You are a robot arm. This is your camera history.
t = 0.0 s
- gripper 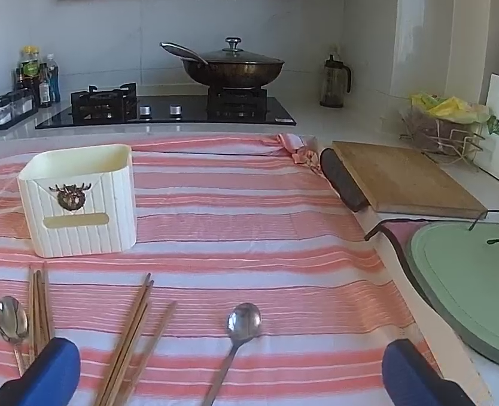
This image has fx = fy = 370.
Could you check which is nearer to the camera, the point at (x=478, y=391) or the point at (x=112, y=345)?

the point at (x=478, y=391)

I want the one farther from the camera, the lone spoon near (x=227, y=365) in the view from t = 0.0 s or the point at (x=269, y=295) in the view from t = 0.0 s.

the point at (x=269, y=295) in the view from t = 0.0 s

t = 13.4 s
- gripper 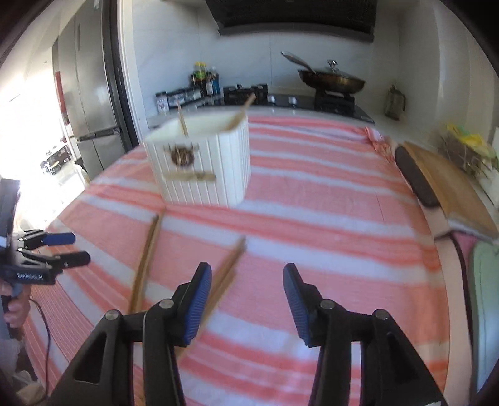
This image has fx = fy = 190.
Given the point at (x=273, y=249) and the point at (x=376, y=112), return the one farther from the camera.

the point at (x=376, y=112)

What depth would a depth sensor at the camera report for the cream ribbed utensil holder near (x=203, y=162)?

26.1 cm

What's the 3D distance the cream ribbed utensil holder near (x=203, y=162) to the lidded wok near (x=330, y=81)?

66.7 cm

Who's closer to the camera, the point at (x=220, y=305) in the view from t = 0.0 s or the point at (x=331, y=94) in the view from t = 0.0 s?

the point at (x=220, y=305) in the view from t = 0.0 s

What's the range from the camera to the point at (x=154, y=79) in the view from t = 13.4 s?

70.0 cm

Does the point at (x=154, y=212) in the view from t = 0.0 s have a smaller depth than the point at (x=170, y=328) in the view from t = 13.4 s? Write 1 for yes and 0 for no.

0

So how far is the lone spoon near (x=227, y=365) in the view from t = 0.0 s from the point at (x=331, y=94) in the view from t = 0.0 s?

117.2 cm

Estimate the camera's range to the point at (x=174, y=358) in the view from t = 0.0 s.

34.0 cm

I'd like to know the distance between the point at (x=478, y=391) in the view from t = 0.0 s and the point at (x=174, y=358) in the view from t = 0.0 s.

29.5 cm

